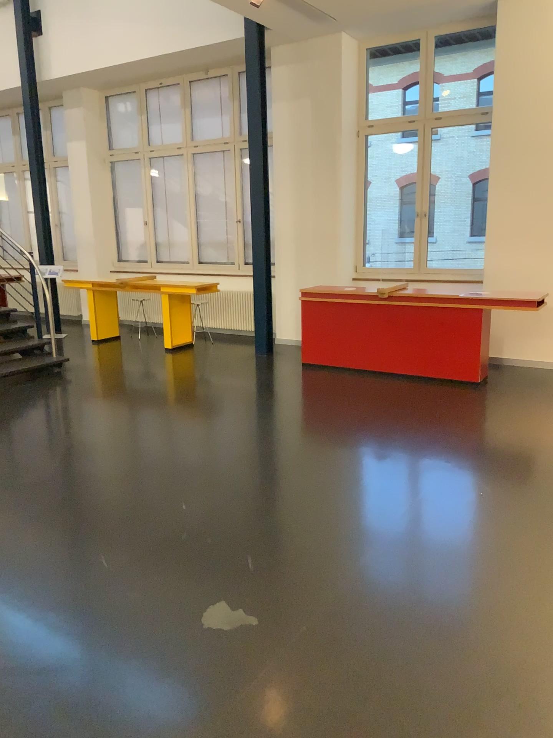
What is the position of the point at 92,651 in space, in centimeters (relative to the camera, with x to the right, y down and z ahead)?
(-69, 110, 232)

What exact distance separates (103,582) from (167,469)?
1.34 m

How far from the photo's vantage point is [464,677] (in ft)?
7.09

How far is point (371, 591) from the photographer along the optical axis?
2.68 metres

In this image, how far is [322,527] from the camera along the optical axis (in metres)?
3.27

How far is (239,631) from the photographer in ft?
7.98

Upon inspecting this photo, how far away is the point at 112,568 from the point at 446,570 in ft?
5.11

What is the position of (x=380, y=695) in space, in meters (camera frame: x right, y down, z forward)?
(0.36, 1.13, 2.08)

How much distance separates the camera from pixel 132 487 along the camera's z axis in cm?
381

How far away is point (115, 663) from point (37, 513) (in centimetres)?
146

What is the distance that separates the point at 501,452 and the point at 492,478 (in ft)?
1.53

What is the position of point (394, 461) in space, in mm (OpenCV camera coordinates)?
(808, 679, 4148)

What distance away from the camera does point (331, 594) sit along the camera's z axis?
2.67 m

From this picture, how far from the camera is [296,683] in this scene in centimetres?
214

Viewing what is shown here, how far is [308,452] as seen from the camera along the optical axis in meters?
4.37

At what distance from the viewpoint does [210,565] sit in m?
2.92

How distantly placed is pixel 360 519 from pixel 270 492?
618 millimetres
